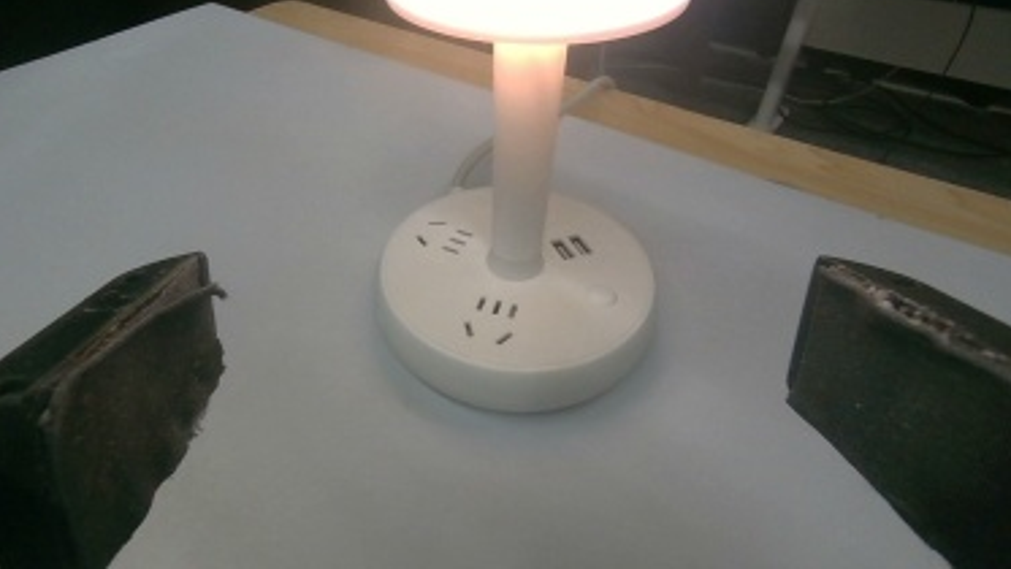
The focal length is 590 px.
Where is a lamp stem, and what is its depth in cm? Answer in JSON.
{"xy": [527, 63], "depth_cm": 18.1}
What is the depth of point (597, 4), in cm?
14.7
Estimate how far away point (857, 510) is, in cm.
19.7
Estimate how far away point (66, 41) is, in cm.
56.4
